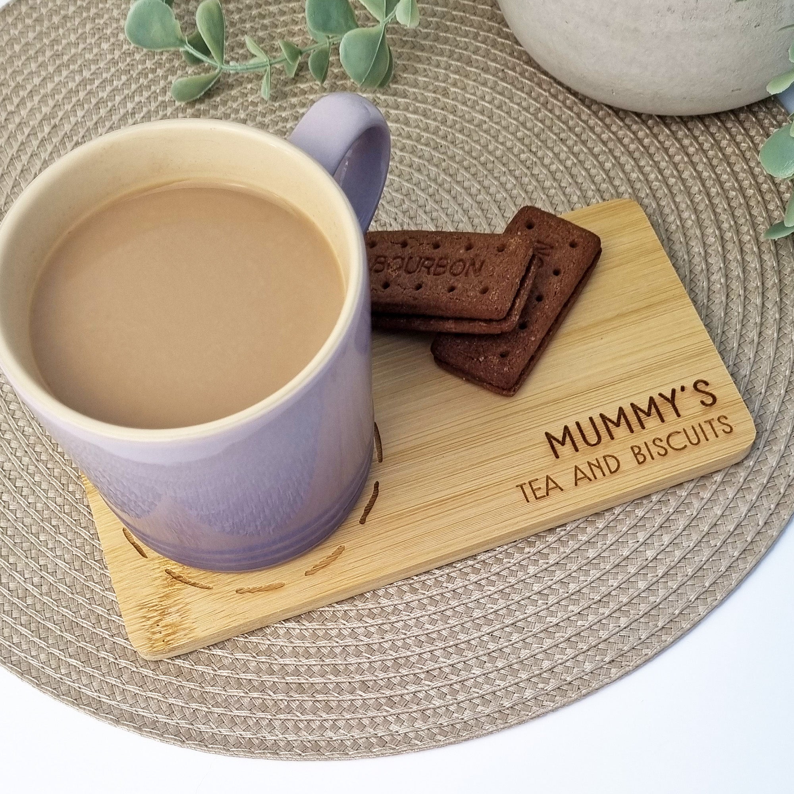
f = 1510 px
the chocolate sandwich biscuit at pixel (538,313) farther than the milky tea in mug at pixel (182,305) by: 6.9 centimeters
estimated depth of the bamboo coaster board at pixel (480,452): 46.3 centimeters
closest to lens, the spot at pixel (669,64) or the mug handle: the mug handle
estimated depth of the green plant stem at pixel (272,61): 53.2 centimeters
the spot at pixel (260,279) depth (from camera): 40.6 centimeters
depth of the spot at pixel (656,436): 46.4 centimeters
the spot at pixel (539,500) distance from viewpoint: 45.8 centimeters
